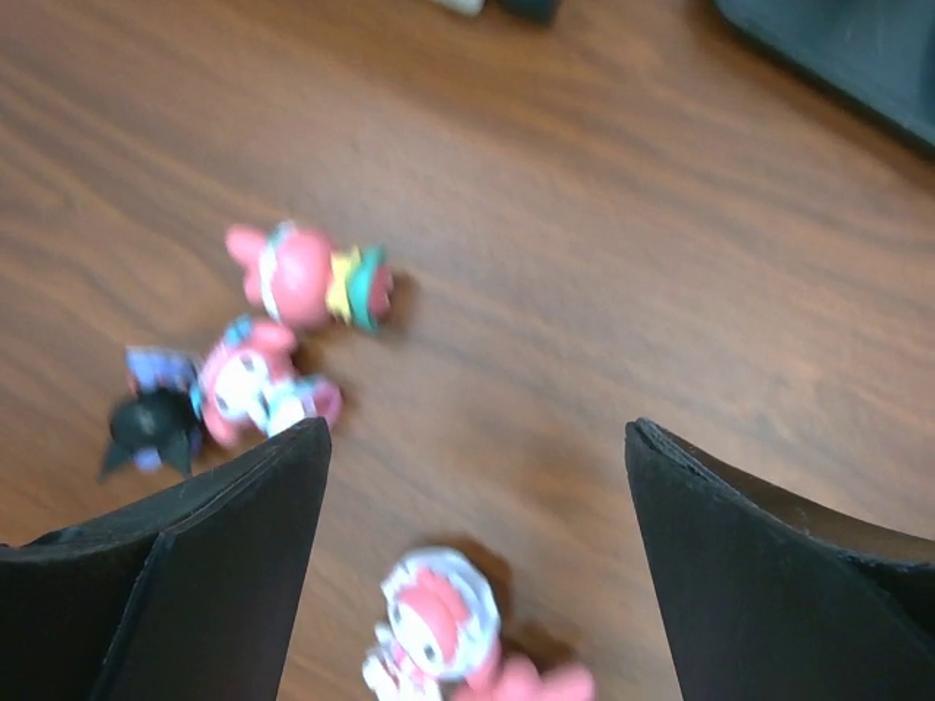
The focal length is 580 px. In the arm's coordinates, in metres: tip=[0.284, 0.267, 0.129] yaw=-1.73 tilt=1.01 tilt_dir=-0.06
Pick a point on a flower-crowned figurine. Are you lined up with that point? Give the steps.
Flower-crowned figurine: pixel (440, 638)
Going straight down, the gripper lands at: (515, 430)
Error right in the picture ≈ -0.027 m
Error up in the picture ≈ -0.080 m
Picture right, in the arm's axes = (cos(yaw), sin(yaw)) = (cos(-1.73), sin(-1.73)) = (-0.159, -0.987)
Picture up, in the arm's axes = (-sin(yaw), cos(yaw)) = (0.987, -0.159)
Move = error right · picture right + error up · picture up = -0.027 · (-0.159, -0.987) + (-0.080) · (0.987, -0.159) = (-0.075, 0.039) m
Goal = tip + move = (0.284, 0.267) + (-0.075, 0.039) = (0.209, 0.306) m
Distance to move = √((-0.075)² + 0.039²) = 0.085 m
Lined up (within 0.02 m)? 0.085 ≥ 0.02, so no
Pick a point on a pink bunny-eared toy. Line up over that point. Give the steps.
Pink bunny-eared toy: pixel (310, 284)
Going straight down, the gripper lands at: (515, 430)
Error right in the picture ≈ -0.084 m
Error up in the picture ≈ 0.061 m
Picture right, in the arm's axes = (cos(yaw), sin(yaw)) = (cos(-1.73), sin(-1.73)) = (-0.159, -0.987)
Picture up, in the arm's axes = (-sin(yaw), cos(yaw)) = (0.987, -0.159)
Move = error right · picture right + error up · picture up = -0.084 · (-0.159, -0.987) + 0.061 · (0.987, -0.159) = (0.074, 0.073) m
Goal = tip + move = (0.284, 0.267) + (0.074, 0.073) = (0.358, 0.340) m
Distance to move = √(0.074² + 0.073²) = 0.104 m
Already lined up (within 0.02 m)? 0.104 ≥ 0.02, so no
